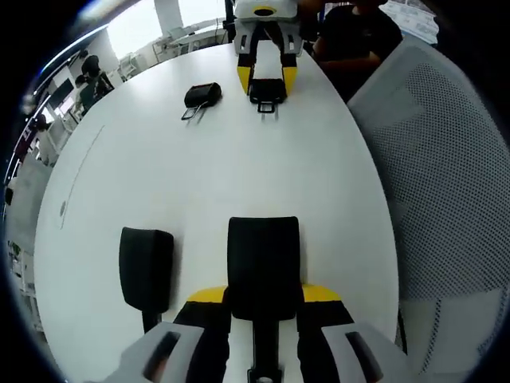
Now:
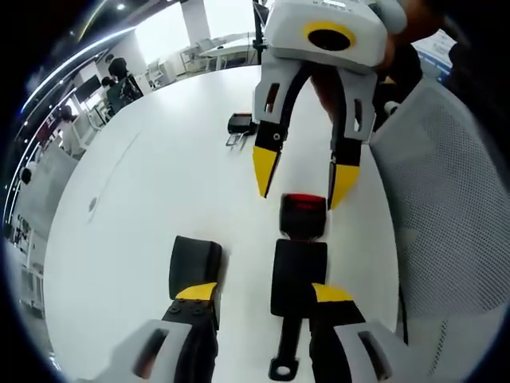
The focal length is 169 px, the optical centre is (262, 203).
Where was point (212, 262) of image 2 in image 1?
[159, 254]
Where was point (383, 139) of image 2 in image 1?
[364, 102]
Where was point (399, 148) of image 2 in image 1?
[384, 109]
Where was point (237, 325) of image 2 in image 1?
hidden
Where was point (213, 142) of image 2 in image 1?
[170, 119]
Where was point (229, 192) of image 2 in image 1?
[182, 169]
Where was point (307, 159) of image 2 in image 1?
[274, 124]
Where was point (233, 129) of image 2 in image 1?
[191, 102]
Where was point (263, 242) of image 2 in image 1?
[220, 224]
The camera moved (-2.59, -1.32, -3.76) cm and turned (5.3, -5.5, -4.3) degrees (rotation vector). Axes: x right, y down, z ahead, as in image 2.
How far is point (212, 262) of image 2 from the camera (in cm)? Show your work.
In image 1: (159, 254)
Lens distortion: too large to triangulate
Estimated depth ~ 15.7 cm
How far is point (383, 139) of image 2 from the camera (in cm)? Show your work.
In image 1: (364, 102)
Lens distortion: too large to triangulate
Estimated depth ~ 22.3 cm
